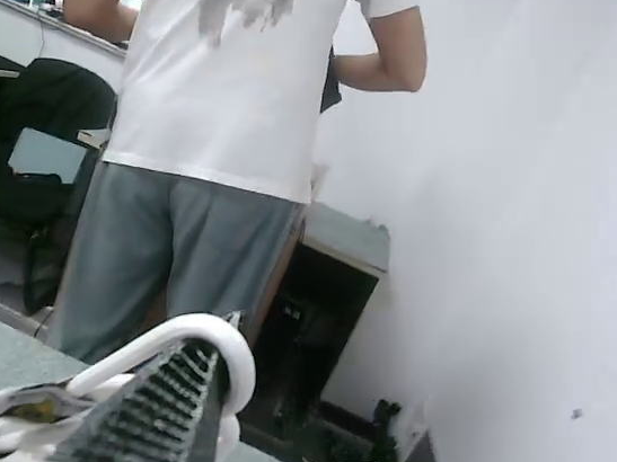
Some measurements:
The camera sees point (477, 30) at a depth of 169.4 centimeters.
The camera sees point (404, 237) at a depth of 182.5 centimeters.
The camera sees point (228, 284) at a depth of 89.7 centimeters.
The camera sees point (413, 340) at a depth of 178.5 centimeters.
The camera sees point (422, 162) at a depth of 179.4 centimeters.
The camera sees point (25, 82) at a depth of 182.7 centimeters.
